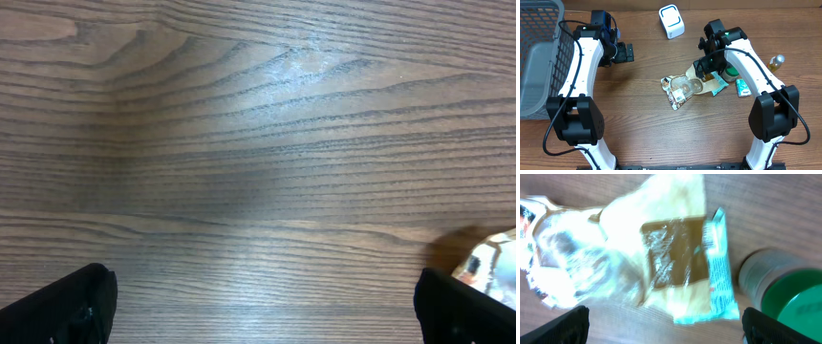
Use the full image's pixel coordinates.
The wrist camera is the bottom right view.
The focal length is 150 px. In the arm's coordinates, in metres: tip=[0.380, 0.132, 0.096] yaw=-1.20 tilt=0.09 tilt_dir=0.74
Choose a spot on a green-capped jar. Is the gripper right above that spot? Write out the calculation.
Green-capped jar: pixel (784, 287)
Going straight down, the gripper lands at: (672, 271)
Gap right in the image ~ 0.089 m
Gap up in the image ~ 0.003 m
Image right, in the arm's axes = (cos(yaw), sin(yaw)) = (cos(-1.20), sin(-1.20)) = (0.362, -0.932)
Image up, in the arm's axes = (-sin(yaw), cos(yaw)) = (0.932, 0.362)
Move = gap right * image right + gap up * image up = 0.089 * (0.362, -0.932) + 0.003 * (0.932, 0.362) = (0.035, -0.082) m
New position = tip + move = (0.380, 0.132) + (0.035, -0.082) = (0.415, 0.050) m
Length of the move = sqrt(0.035**2 + (-0.082)**2) = 0.089 m
Lined up (within 0.02 m)? 0.089 >= 0.02, so no
